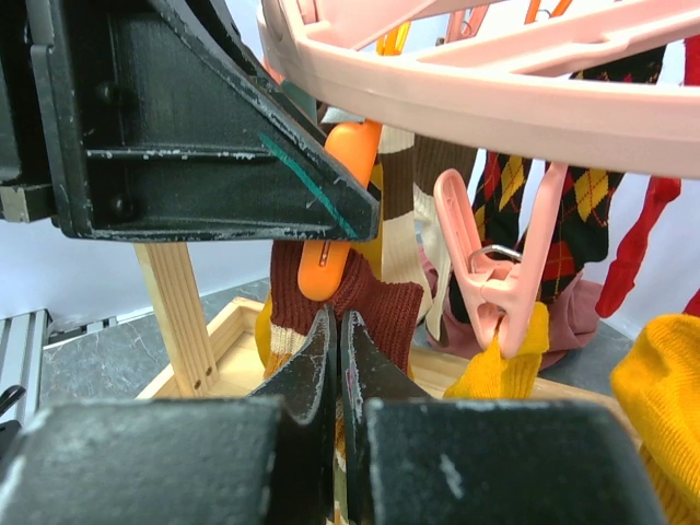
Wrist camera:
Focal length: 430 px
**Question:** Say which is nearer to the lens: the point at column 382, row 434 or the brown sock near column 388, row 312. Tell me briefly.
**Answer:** the point at column 382, row 434

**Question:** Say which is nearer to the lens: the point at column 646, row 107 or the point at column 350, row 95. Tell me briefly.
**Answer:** the point at column 646, row 107

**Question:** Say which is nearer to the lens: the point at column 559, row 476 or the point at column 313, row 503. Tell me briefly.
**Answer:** the point at column 559, row 476

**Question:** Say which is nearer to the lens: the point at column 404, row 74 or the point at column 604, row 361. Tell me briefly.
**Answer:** the point at column 404, row 74

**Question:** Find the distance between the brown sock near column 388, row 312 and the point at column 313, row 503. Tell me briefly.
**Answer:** Just about 10.2cm.

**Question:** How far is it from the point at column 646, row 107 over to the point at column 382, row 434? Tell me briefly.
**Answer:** 7.9cm

